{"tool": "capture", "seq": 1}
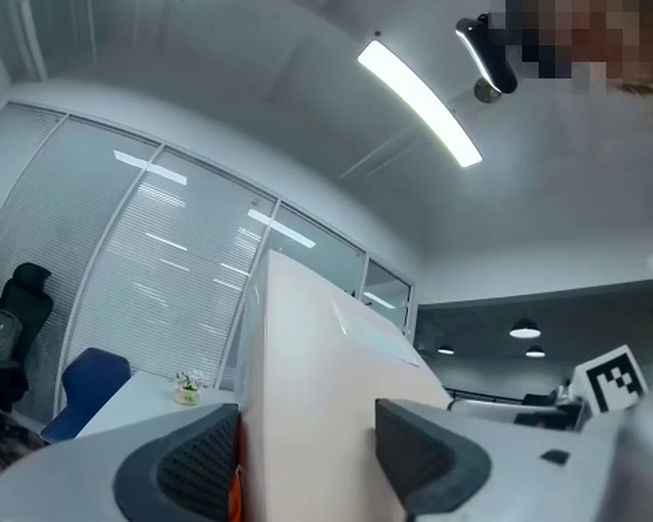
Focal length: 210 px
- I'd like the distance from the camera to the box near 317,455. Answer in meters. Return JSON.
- {"answer_m": 0.06}
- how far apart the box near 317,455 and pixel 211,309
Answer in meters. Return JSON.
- {"answer_m": 1.44}
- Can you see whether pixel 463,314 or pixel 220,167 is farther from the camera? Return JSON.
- {"answer": "pixel 463,314"}
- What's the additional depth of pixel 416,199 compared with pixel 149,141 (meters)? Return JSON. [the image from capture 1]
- {"answer_m": 1.72}
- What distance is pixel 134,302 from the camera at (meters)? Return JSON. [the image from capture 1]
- {"answer_m": 0.96}
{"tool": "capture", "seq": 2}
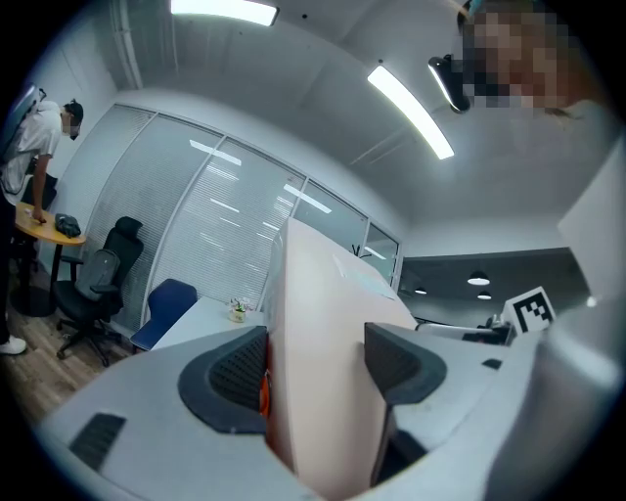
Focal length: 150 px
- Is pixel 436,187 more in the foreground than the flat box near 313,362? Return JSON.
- {"answer": false}
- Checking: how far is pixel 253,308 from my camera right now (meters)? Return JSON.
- {"answer_m": 1.31}
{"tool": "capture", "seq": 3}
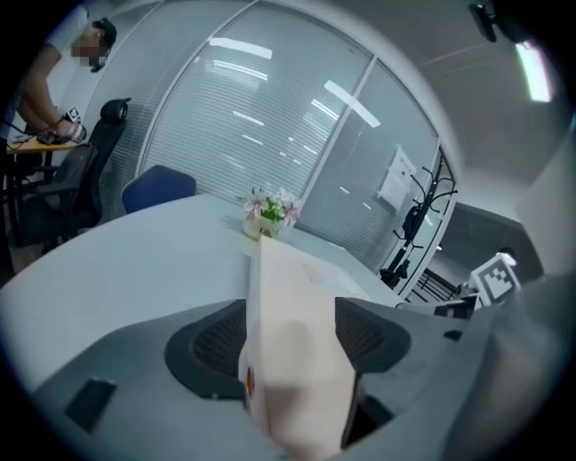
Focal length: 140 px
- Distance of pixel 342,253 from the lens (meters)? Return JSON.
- {"answer_m": 0.80}
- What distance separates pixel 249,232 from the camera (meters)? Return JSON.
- {"answer_m": 0.40}
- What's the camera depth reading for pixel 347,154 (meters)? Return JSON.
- {"answer_m": 0.77}
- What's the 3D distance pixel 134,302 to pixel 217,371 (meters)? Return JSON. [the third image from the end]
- {"answer_m": 0.72}
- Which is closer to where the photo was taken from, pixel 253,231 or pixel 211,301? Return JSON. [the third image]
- {"answer": "pixel 211,301"}
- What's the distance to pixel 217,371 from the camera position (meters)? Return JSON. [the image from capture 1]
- {"answer_m": 1.15}
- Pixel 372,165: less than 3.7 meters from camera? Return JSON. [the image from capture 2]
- {"answer": true}
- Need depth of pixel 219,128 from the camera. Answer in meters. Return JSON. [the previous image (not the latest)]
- {"answer_m": 1.18}
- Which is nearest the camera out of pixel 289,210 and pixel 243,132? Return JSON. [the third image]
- {"answer": "pixel 289,210"}
